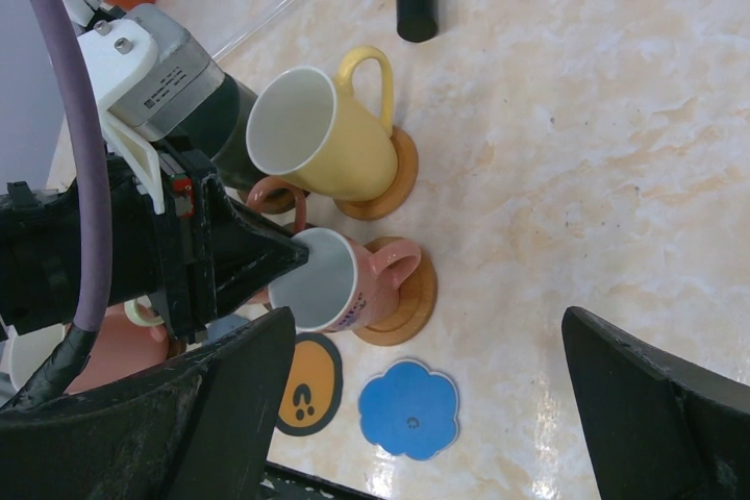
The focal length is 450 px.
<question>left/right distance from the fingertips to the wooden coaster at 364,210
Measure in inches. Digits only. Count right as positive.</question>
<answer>-2.4</answer>
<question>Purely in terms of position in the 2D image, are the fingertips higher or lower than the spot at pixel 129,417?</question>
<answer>higher</answer>
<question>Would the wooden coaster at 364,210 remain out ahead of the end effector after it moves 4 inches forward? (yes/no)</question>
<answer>yes</answer>
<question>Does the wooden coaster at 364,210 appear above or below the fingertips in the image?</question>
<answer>above</answer>
